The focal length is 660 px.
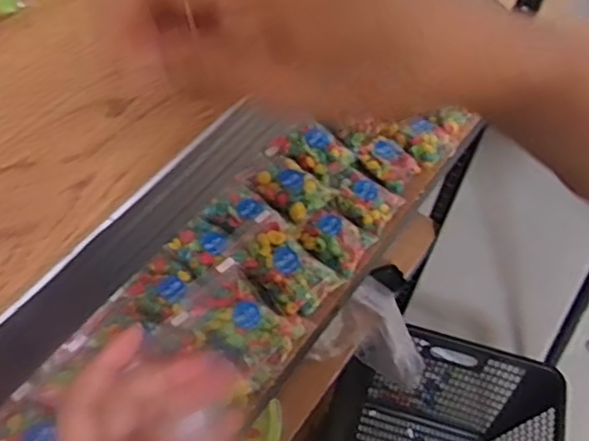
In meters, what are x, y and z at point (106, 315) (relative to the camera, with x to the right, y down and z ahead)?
(-0.189, 0.095, 0.658)

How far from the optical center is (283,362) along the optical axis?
677 millimetres

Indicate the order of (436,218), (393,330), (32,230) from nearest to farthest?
1. (32,230)
2. (393,330)
3. (436,218)

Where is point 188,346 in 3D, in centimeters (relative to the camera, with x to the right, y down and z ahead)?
(-10.5, 12.5, 64.7)

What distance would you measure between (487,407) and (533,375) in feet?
0.465

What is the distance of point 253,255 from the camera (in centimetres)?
69.9

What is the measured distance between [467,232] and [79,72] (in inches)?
54.36

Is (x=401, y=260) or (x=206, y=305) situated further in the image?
(x=401, y=260)

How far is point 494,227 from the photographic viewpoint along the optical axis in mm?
1555

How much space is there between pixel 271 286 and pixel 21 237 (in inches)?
18.09

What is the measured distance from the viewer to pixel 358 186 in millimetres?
797

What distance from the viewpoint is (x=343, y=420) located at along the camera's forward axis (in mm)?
1402

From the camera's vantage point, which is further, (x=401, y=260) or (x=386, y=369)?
(x=401, y=260)

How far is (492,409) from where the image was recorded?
1351mm

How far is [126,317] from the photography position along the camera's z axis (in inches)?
26.05

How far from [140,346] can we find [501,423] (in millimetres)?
1239

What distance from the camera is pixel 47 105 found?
0.956ft

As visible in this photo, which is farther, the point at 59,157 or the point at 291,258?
the point at 291,258

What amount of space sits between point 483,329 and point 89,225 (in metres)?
1.485

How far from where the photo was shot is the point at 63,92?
0.296m

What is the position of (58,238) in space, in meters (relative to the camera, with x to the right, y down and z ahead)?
(-0.090, 0.007, 0.250)

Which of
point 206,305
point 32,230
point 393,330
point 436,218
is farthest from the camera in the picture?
point 436,218

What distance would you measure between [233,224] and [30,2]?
42.3 centimetres
